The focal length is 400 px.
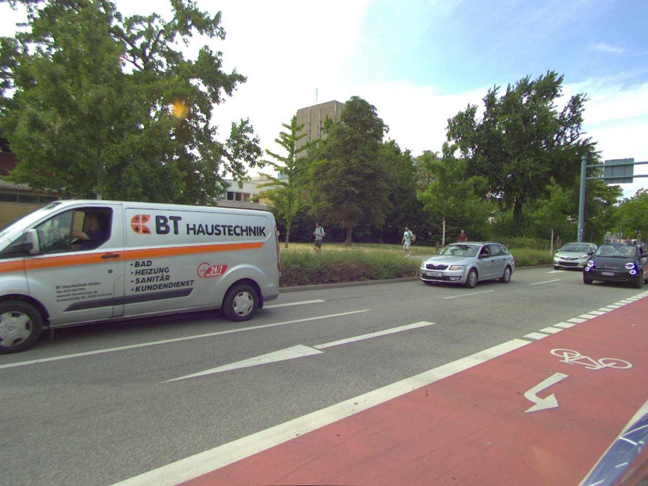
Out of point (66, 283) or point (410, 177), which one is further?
point (410, 177)

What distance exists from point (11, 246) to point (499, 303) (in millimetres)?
9487

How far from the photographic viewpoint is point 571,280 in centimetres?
1594

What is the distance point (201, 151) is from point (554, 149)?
122 feet

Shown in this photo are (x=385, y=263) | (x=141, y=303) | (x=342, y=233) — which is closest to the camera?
(x=141, y=303)

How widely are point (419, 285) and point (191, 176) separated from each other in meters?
11.6

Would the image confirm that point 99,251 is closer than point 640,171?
Yes

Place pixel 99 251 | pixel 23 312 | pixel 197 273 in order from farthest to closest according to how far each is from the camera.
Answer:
1. pixel 197 273
2. pixel 99 251
3. pixel 23 312

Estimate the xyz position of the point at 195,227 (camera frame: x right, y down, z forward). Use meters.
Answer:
(-2.10, -0.25, 6.47)

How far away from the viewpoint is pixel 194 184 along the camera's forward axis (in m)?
18.6

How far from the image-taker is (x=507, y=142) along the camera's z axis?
41.4m

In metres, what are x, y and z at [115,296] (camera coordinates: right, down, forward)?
(-2.98, 0.74, 5.65)

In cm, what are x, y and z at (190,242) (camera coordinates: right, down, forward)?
(-215, -1, 639)

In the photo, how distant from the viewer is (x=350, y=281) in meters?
12.6

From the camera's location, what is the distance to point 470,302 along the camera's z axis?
971cm

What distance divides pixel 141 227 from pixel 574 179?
168ft

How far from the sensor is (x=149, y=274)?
19.5 feet

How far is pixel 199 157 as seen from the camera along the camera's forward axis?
1885cm

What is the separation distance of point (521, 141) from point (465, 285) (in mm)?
36454

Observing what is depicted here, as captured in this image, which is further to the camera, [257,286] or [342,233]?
[342,233]

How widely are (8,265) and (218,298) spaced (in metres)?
2.92

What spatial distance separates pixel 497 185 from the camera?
46.2 meters

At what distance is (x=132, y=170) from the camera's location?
13.2 metres
